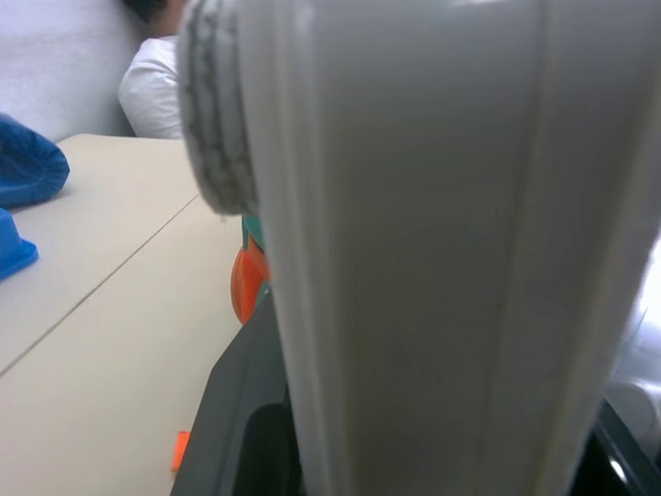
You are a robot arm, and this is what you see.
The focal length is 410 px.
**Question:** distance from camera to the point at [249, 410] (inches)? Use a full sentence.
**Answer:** From the lens, the point at [249, 410] is about 2.4 inches away.

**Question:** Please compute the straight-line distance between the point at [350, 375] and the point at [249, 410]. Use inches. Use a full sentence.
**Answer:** The distance of the point at [350, 375] from the point at [249, 410] is about 0.6 inches.

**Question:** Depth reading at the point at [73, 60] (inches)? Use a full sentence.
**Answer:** The point at [73, 60] sits 30.8 inches from the camera.

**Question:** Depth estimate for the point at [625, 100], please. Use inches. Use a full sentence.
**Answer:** Along the camera's viewing axis, the point at [625, 100] is 1.8 inches out.

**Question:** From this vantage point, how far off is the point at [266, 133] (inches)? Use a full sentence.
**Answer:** The point at [266, 133] has a depth from the camera of 2.1 inches.

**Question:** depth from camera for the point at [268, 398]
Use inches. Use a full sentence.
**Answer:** The estimated depth of the point at [268, 398] from the camera is 2.4 inches.

